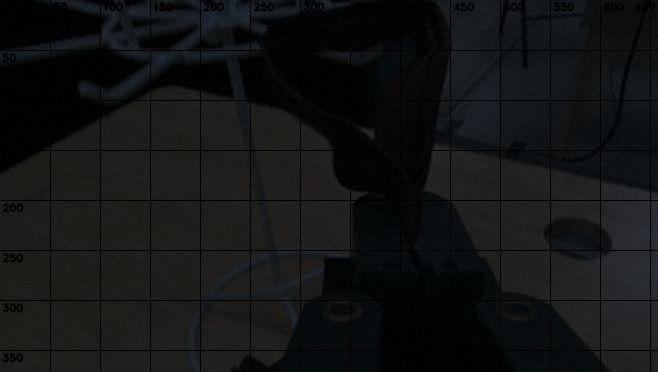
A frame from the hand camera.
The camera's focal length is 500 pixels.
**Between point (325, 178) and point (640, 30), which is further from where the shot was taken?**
point (640, 30)

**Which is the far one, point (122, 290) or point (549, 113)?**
point (549, 113)

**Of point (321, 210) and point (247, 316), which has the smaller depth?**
point (247, 316)

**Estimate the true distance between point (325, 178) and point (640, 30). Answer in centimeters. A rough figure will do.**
134

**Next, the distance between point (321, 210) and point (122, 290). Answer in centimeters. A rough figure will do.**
17

